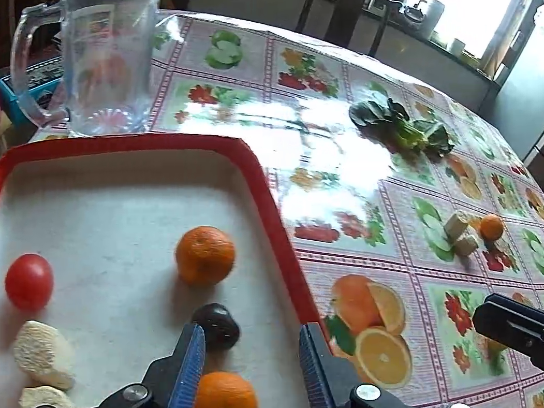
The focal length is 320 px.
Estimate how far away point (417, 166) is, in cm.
37.3
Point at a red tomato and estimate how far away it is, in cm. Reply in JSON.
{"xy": [29, 280], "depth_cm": 14.7}
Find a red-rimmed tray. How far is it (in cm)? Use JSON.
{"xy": [106, 207], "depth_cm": 21.5}
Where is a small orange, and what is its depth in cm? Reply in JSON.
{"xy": [204, 254], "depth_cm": 18.0}
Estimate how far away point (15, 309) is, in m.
0.155
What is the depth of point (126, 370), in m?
0.156
